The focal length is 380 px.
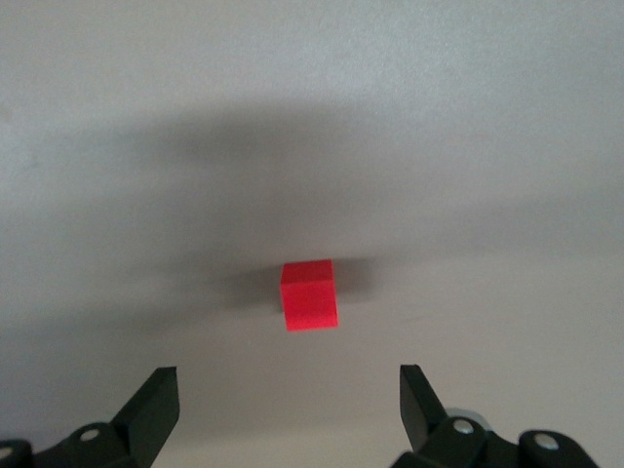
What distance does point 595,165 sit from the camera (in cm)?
24.8

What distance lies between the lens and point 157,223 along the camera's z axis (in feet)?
0.859

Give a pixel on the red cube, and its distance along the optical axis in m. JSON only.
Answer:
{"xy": [310, 293], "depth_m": 0.245}

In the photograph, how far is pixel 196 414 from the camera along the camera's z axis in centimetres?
31.5

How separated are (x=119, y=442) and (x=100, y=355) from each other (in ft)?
0.751

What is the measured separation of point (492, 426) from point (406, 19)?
1.060ft

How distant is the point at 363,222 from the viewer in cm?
26.1

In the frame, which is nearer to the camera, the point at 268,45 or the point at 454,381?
the point at 268,45

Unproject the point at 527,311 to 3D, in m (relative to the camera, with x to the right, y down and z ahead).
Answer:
(0.162, 0.057, 0.284)

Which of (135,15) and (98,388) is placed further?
(98,388)

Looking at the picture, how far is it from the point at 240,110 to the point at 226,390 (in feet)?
0.717

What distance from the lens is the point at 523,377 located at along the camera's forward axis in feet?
0.995

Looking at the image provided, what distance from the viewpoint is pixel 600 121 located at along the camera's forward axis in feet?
0.783

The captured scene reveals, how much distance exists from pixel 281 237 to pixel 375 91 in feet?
0.374

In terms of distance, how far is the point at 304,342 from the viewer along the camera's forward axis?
293 millimetres

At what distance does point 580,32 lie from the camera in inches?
8.75

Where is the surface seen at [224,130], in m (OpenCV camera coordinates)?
(-0.057, -0.068, 0.241)

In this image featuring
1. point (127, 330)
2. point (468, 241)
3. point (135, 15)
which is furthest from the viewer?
point (127, 330)
